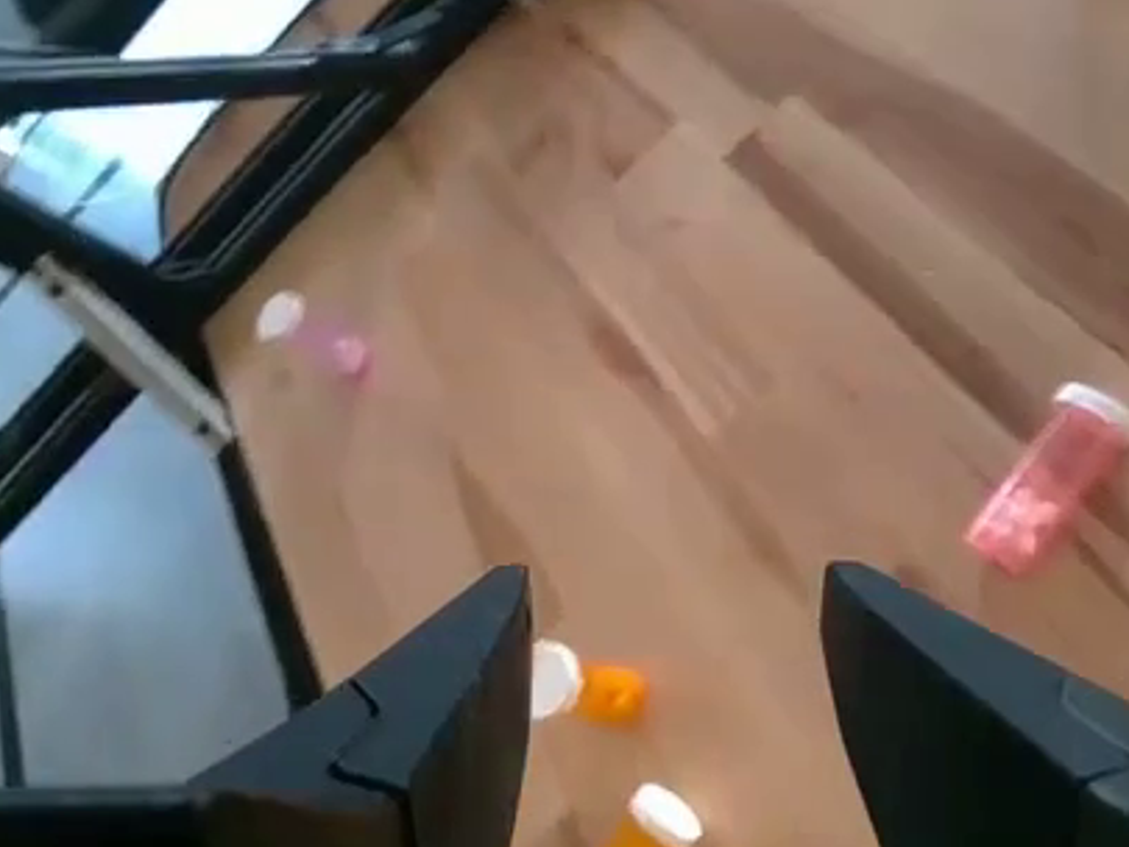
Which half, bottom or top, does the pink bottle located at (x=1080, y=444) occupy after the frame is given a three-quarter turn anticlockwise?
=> bottom
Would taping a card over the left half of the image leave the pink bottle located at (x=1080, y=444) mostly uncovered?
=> yes
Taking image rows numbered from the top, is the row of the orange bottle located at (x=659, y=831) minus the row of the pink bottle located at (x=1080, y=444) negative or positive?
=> positive
